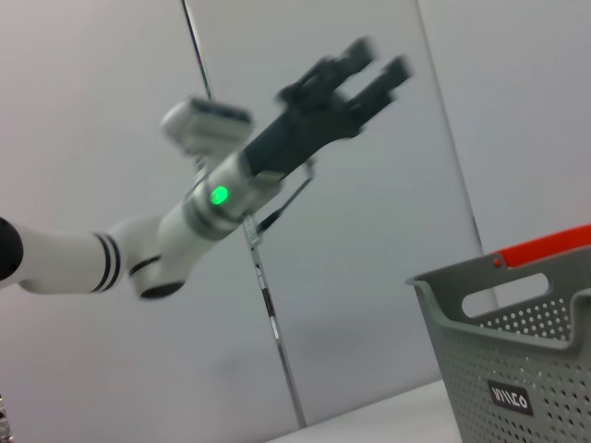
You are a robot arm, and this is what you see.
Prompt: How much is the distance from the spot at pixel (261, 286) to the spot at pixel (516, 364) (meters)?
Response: 0.481 meters

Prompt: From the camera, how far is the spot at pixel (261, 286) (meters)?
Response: 0.852 meters

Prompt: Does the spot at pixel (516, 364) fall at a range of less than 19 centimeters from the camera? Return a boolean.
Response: False

